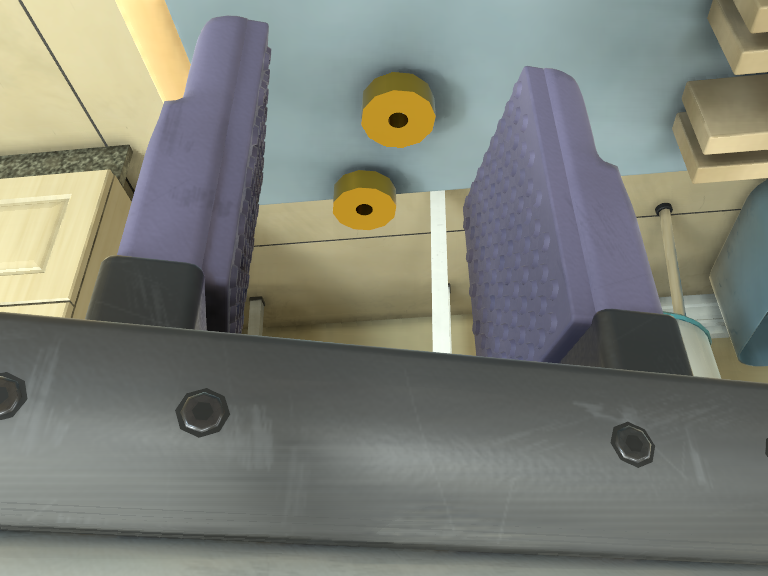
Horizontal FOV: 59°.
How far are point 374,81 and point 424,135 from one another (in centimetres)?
2.5

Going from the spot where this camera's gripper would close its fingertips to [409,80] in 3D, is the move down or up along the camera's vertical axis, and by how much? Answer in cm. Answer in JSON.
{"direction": "up", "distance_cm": 3.7}

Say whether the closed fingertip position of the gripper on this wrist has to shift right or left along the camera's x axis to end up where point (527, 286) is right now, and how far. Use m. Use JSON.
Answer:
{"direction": "right", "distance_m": 0.022}

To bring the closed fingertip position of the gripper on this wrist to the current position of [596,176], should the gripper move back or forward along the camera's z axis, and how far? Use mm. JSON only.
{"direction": "back", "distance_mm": 26}

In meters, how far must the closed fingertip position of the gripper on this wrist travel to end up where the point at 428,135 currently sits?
0.124

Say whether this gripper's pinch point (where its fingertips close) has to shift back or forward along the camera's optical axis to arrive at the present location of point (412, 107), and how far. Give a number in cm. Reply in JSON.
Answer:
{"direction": "forward", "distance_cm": 9.3}

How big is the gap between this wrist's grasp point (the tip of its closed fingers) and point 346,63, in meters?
0.104

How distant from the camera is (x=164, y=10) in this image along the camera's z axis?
8.48 inches

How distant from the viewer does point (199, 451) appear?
2.38 inches

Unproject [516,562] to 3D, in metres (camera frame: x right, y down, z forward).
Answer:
(0.012, 0.025, 0.062)

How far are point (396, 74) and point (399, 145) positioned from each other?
25mm

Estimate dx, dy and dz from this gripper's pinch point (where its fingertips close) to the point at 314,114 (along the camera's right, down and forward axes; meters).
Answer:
(-0.024, -0.031, 0.111)

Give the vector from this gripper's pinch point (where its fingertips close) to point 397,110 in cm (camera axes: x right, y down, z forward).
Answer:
(0.5, -2.8, 9.4)

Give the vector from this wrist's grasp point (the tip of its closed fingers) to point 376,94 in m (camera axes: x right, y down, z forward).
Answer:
(-0.002, -0.032, 0.089)

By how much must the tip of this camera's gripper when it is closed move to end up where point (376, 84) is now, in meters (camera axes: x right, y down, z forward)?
(-0.002, -0.036, 0.092)

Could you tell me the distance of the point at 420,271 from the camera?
1.716 metres

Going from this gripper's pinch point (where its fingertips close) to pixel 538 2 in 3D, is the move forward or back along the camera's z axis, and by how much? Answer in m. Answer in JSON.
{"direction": "forward", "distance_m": 0.077}

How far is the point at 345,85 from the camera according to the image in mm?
229

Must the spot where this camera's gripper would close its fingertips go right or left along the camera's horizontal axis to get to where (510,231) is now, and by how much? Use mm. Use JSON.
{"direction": "right", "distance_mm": 22}

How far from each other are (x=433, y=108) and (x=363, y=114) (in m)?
0.023
